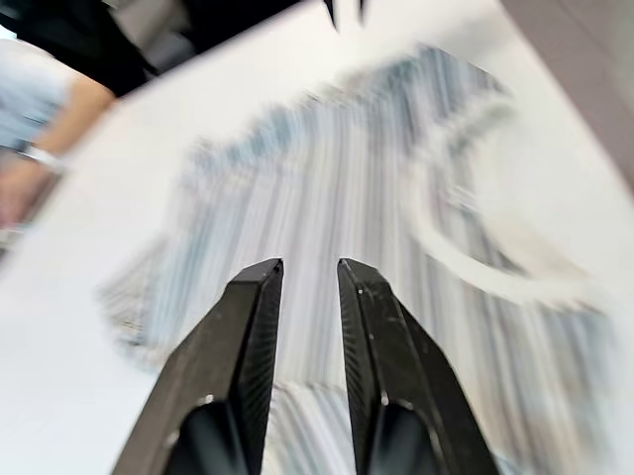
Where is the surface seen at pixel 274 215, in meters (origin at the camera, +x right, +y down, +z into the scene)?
(-0.042, -0.037, 0.280)

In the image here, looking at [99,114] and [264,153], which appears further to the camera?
[99,114]

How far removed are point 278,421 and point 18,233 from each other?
1.815 ft

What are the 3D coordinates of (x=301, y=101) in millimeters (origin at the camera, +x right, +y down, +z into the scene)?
(-22, -184, 361)

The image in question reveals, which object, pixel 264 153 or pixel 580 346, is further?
pixel 264 153

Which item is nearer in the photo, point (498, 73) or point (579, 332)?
point (579, 332)

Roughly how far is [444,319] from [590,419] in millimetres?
74

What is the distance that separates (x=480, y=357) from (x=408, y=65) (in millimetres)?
302

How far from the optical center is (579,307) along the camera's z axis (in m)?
0.155

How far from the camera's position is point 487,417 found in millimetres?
145

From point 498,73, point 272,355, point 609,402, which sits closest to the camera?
point 272,355

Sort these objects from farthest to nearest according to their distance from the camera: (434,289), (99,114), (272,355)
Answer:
1. (99,114)
2. (434,289)
3. (272,355)

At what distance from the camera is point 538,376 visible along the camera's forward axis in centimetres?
14.7

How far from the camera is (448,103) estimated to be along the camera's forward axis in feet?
0.875

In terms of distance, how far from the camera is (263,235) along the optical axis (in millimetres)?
272

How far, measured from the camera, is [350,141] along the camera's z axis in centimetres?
29.6

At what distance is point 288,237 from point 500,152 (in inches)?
6.87

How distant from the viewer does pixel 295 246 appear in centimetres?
25.1

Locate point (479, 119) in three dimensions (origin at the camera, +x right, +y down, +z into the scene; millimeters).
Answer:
(131, -110, 245)

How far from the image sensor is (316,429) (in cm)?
16.5

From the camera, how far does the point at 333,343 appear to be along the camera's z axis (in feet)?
0.632

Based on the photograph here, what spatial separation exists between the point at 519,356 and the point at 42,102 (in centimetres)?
97.7
